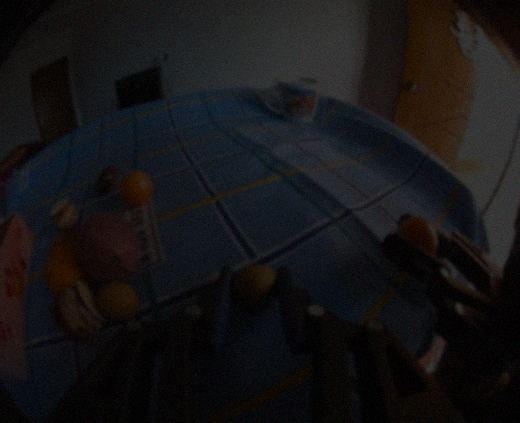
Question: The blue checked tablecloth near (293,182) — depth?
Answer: about 205 millimeters

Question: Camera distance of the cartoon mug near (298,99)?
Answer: about 346 millimeters

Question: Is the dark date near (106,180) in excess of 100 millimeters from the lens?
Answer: yes

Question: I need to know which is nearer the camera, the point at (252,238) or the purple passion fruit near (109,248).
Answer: the purple passion fruit near (109,248)

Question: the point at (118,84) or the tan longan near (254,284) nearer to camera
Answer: the tan longan near (254,284)

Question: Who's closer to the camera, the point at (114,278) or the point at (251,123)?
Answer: the point at (114,278)

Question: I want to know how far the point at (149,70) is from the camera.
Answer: about 1037 millimeters

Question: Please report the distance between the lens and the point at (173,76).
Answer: about 1205 millimeters

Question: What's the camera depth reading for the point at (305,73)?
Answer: about 870 millimeters

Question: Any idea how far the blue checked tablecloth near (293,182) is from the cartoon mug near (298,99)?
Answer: about 257 millimeters

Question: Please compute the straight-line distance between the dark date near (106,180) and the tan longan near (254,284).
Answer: about 208 millimeters

